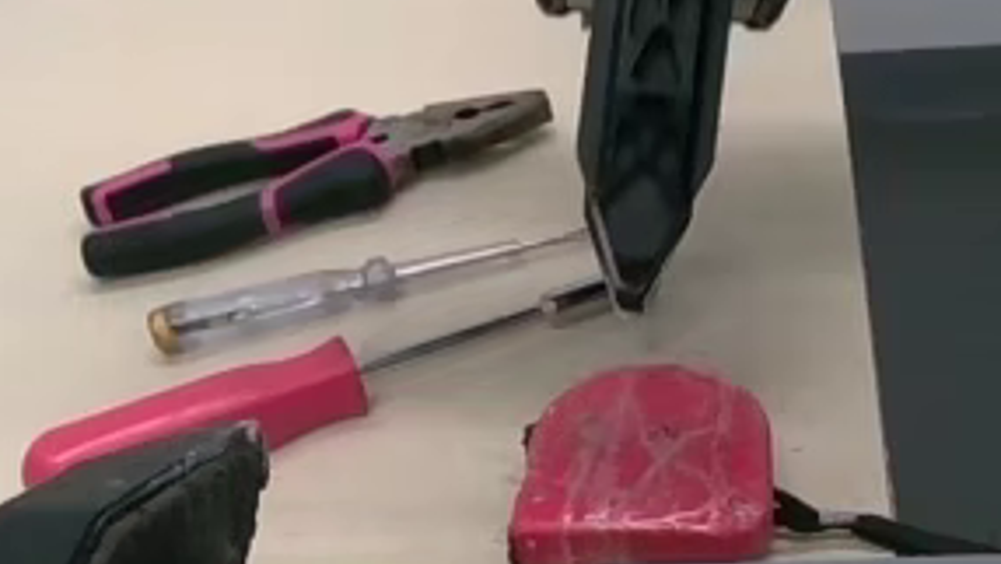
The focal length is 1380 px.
If this photo were flipped top to bottom, which half would the red handle appear in, right or left?
(A) left (B) right
=> (A) left
Would taping a card over the left half of the image leave the red handle mostly uncovered?
(A) no (B) yes
=> (A) no
